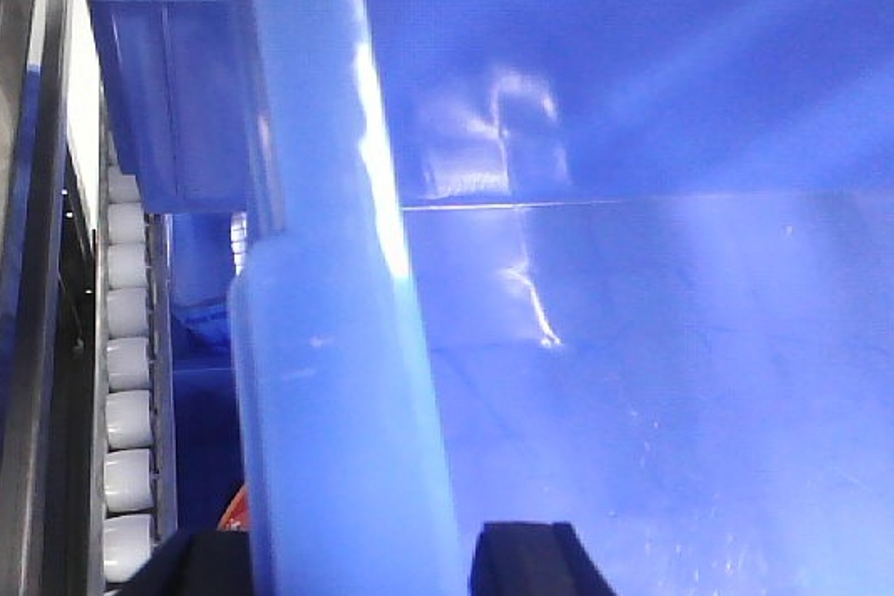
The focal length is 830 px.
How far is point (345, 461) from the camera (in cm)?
9.1
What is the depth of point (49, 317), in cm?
46.0
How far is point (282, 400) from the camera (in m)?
0.094
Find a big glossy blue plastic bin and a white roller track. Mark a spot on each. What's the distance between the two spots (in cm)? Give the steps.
Big glossy blue plastic bin: at (678, 476), depth ≈ 29.1 cm
White roller track: at (129, 424), depth ≈ 44.0 cm
Difference across the image ≈ 23.3 cm
Depth difference = 44.0 - 29.1 = 14.9 cm
Total distance = sqrt(difference across the image^2 + depth difference^2) = sqrt(23.3^2 + 14.9^2) = 27.7 cm
